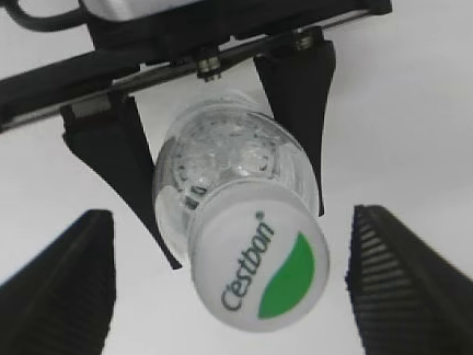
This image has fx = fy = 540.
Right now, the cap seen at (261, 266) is 0.007 meters from the gripper tips.
